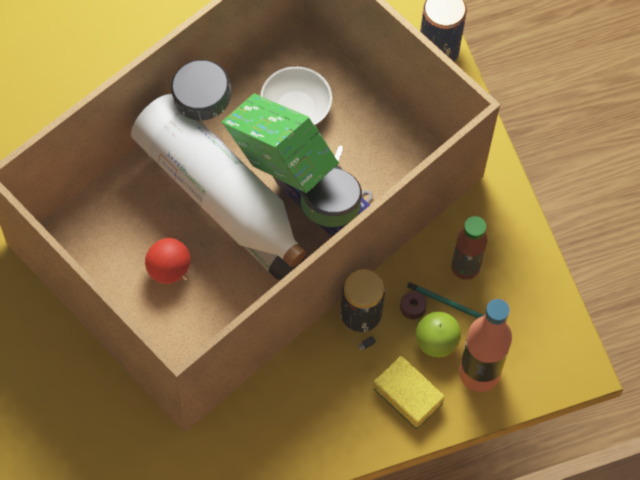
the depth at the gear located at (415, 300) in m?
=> 2.52 metres.
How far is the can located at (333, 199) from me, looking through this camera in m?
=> 2.43 metres.
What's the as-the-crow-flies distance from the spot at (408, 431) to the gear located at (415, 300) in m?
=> 0.20 metres.
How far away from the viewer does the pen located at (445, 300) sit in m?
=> 2.53 metres.
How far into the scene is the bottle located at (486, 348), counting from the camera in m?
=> 2.34 metres.
